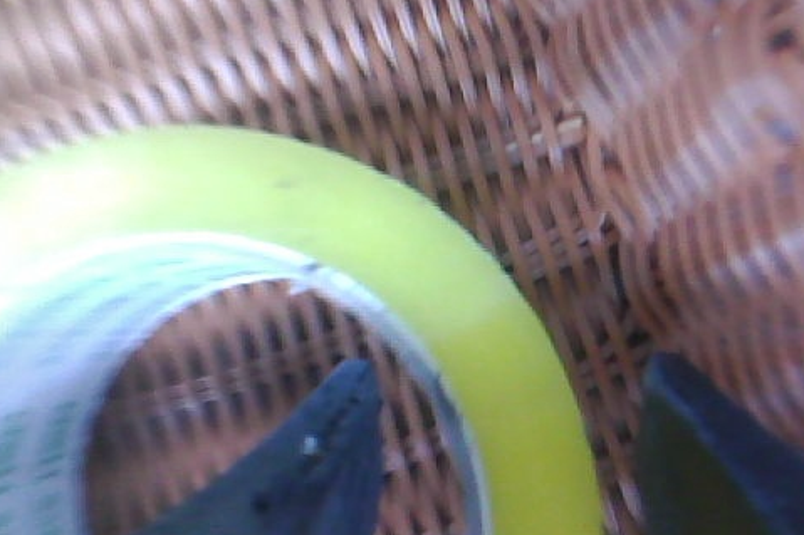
For alignment with the brown wicker basket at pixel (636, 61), the direction of travel is right.
Centering the claw on the tape means moving it 5.3 cm to the left and 3.1 cm up.
The distance from the camera to the brown wicker basket is 15.0 cm.
The gripper's remaining advance to be level with the tape is 0.5 cm.
Measured in the wrist cam image, the brown wicker basket's vertical distance from the end effector's aim line is 4.6 cm up.
